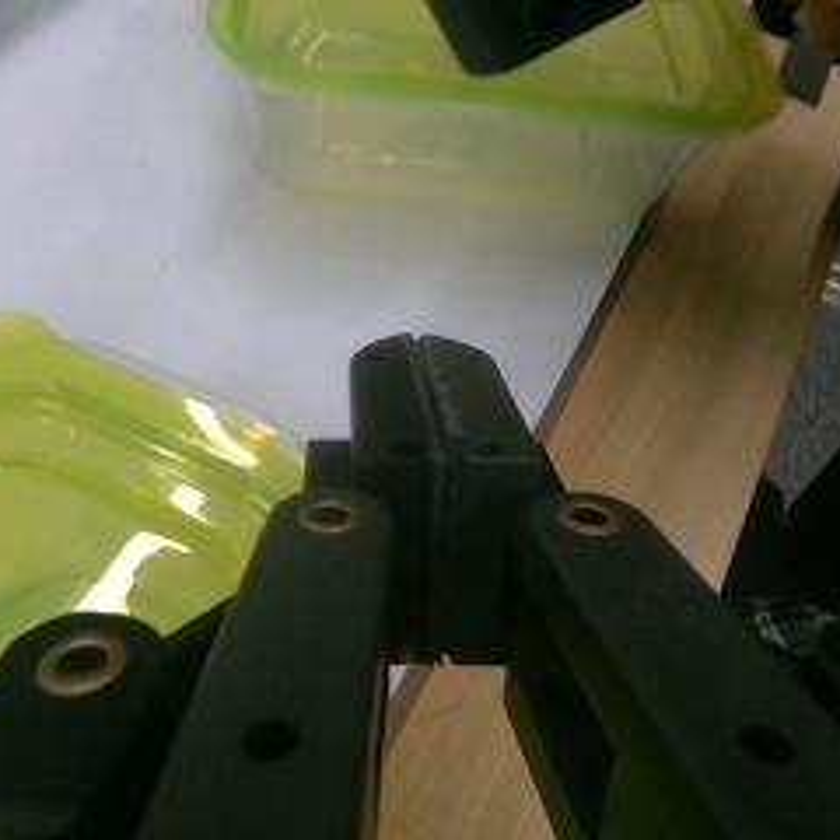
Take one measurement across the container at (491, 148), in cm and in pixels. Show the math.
Actual size ~ 15.3 cm
Edge pixels: (250, 112), (771, 112)
Apparent size = 771 - 250 = 521 px
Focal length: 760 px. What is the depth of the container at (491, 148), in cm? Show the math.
Depth = focal length * actual size / apparent size = 760 * 15.3 / 521 = 22.3 cm
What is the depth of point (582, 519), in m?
0.079
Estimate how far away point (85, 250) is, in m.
0.212
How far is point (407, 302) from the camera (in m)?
0.218
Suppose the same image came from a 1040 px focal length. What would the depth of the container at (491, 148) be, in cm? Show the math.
Depth = focal length * actual size / apparent size = 1040 * 15.3 / 521 = 30.5 cm
